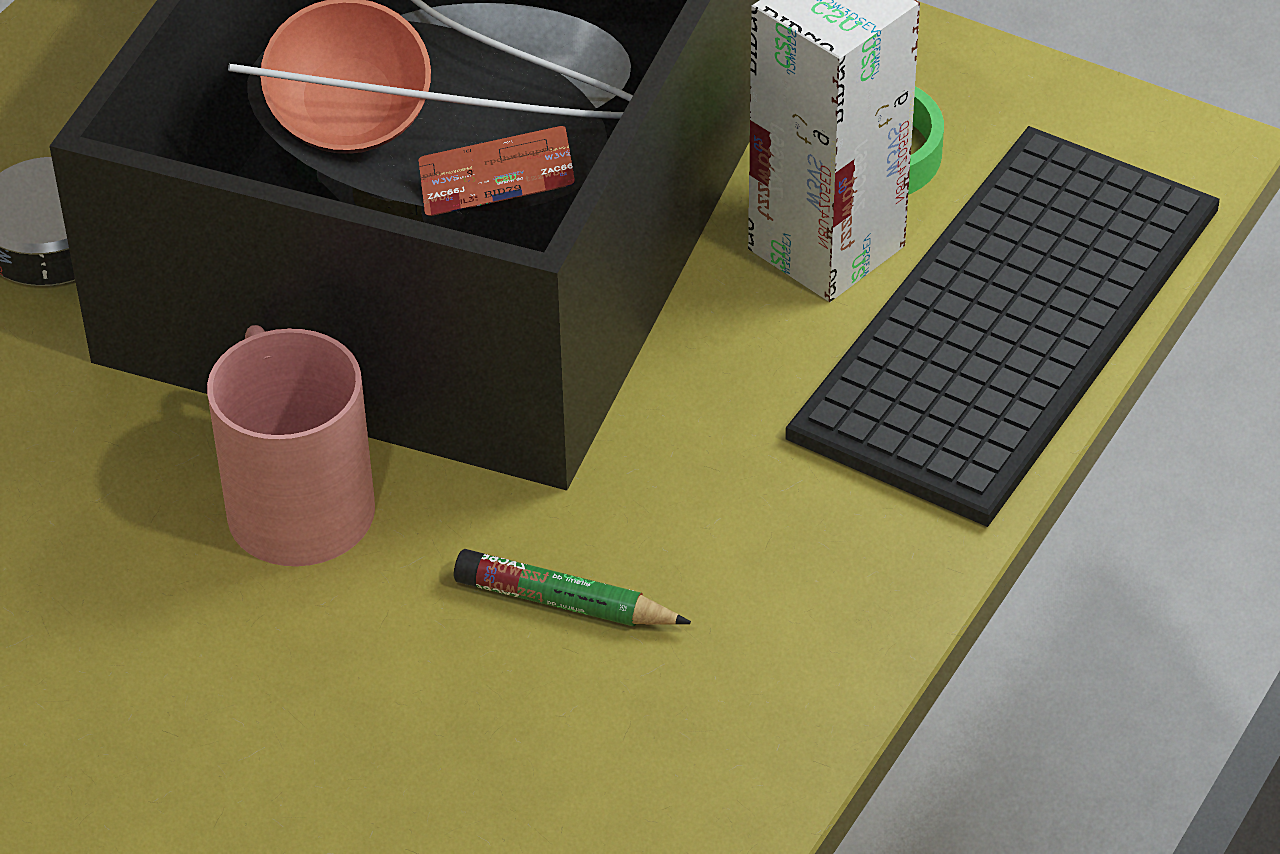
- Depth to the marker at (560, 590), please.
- ~1.78 m.
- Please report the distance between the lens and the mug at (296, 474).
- ~1.77 m.
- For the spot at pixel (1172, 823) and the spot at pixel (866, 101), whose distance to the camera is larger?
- The spot at pixel (1172, 823).
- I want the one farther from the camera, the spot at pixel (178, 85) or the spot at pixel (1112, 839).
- The spot at pixel (1112, 839).
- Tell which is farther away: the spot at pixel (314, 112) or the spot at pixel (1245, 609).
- The spot at pixel (1245, 609).
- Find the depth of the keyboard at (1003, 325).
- ~1.92 m.
